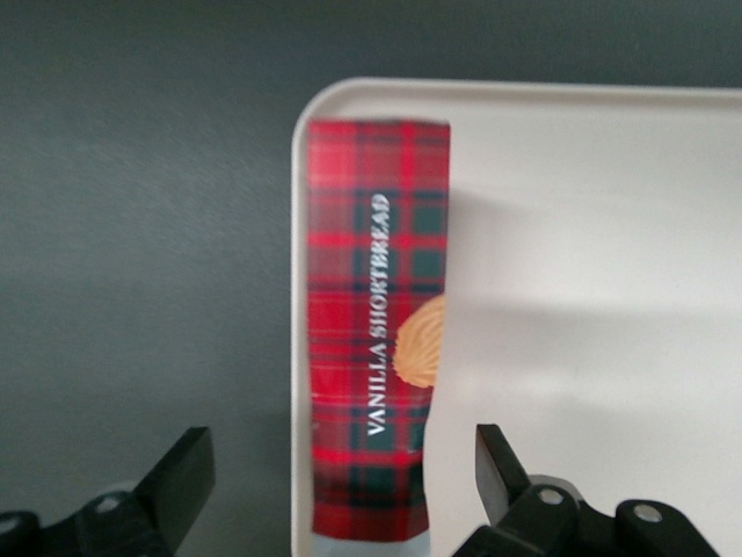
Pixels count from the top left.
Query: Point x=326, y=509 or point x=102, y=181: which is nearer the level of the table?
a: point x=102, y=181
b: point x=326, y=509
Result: a: point x=102, y=181
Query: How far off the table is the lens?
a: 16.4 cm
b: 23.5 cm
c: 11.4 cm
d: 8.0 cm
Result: b: 23.5 cm
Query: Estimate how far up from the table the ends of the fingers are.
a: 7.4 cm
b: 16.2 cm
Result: a: 7.4 cm
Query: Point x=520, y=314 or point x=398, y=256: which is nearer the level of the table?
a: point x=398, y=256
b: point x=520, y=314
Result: b: point x=520, y=314
